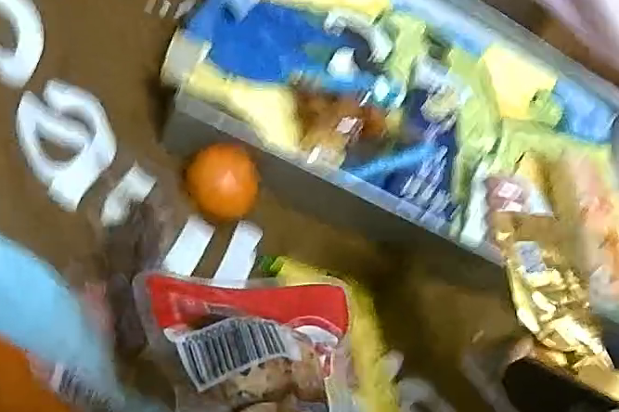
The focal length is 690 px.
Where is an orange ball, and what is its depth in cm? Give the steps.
Position in the image: (219, 174)
Edge pixels: (206, 147), (241, 217)
Span in the image = sqrt((241 - 206)**2 + (217 - 147)**2) = 78 px
Physical span ~ 3.4 cm
Distance from the camera = focal length * physical span / span in the image = 690 * 3.4 / 78 = 30.1 cm
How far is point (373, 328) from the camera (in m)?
0.306
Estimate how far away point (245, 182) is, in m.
0.301
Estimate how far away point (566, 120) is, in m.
0.506
